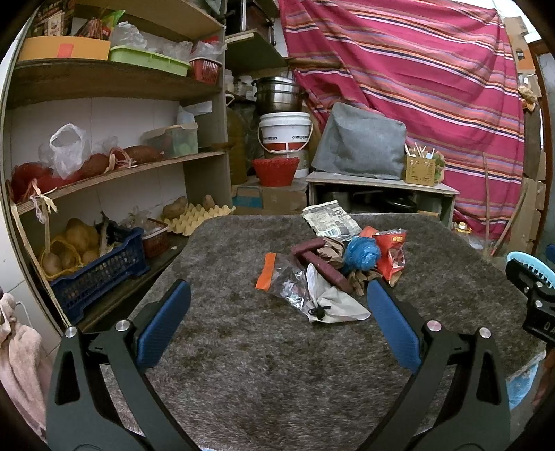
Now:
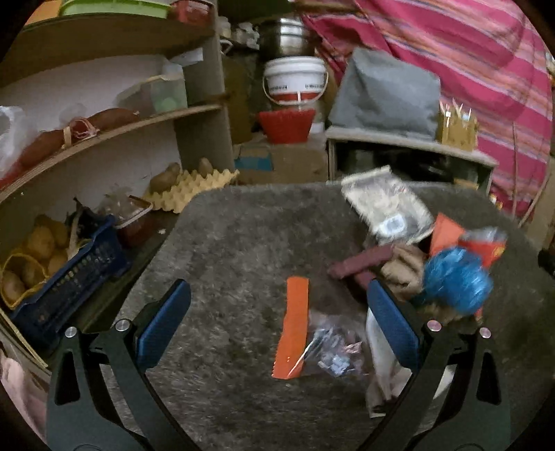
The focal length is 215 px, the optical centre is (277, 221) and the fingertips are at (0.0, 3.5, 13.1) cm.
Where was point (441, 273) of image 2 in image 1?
[349, 248]
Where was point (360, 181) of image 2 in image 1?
[314, 209]
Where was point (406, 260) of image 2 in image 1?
[333, 246]
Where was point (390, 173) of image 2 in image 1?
[337, 204]
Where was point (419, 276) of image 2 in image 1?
[340, 253]
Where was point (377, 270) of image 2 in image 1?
[315, 250]
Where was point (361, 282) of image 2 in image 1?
[306, 257]
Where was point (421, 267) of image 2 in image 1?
[342, 248]
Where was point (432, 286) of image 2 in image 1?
[346, 257]
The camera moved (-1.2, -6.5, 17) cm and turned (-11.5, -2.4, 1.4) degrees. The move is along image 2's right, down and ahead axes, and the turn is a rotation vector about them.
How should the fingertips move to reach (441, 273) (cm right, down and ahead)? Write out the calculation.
Same point in image 1: (349, 248)
Lens distortion: too large to triangulate
Estimated depth ~ 13.2 cm
Right of the camera ~ 13.3 cm
Down from the camera ~ 4.2 cm
From the fingertips = (right, down, depth) - fingertips = (13.3, 4.2, 13.2) - (0.0, 3.5, 13.1) = (13.3, 0.7, 0.1) cm
Between the fingers? no
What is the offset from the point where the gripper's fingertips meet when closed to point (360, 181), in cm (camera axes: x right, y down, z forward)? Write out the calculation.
Same point in image 1: (314, 209)
Lens distortion: too large to triangulate
Estimated depth ~ 25.9 cm
Right of the camera ~ 10.7 cm
Down from the camera ~ -5.1 cm
From the fingertips = (right, down, depth) - fingertips = (10.7, -5.1, 25.9) - (0.0, 3.5, 13.1) = (10.7, -8.6, 12.8) cm
Between the fingers? no
